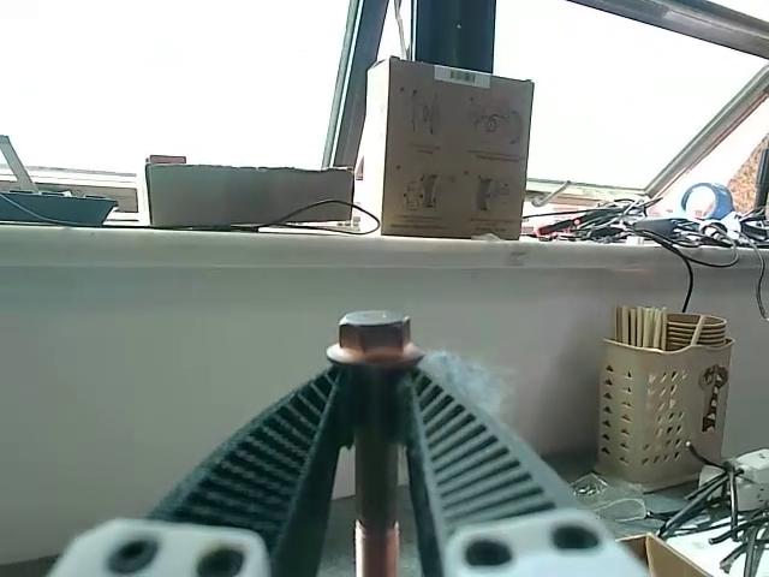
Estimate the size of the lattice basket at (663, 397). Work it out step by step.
Physical size ≈ 15.3 cm
Edge pixels: (660, 486), (666, 351)
Apparent size = √((666 - 660)² + (486 - 351)²) = 135 px
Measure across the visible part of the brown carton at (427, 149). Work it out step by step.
Physical size ≈ 20.0 cm
Edge pixels: (361, 143), (526, 159)
Apparent size = √((526 - 361)² + (159 - 143)²) = 166 px
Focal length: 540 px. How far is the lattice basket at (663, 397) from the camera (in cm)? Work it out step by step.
Depth = focal length · physical size / apparent size = 540 · 15.3 / 135 = 61.2 cm
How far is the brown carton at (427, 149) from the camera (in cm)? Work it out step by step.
Depth = focal length · physical size / apparent size = 540 · 20.0 / 166 = 65.1 cm
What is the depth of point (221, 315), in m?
0.471
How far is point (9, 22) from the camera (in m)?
0.750
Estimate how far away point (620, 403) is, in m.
0.608
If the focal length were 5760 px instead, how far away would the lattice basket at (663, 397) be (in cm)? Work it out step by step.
Depth = focal length · physical size / apparent size = 5760 · 15.3 / 135 = 652.8 cm
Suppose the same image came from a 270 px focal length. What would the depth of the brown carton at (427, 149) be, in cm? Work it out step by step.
Depth = focal length · physical size / apparent size = 270 · 20.0 / 166 = 32.5 cm
